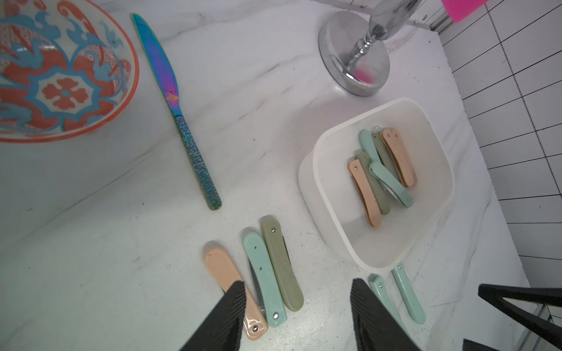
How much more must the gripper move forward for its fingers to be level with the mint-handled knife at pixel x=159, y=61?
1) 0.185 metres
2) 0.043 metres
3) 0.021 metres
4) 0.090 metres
1)
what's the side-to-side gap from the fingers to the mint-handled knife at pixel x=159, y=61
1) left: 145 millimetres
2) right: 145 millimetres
1)
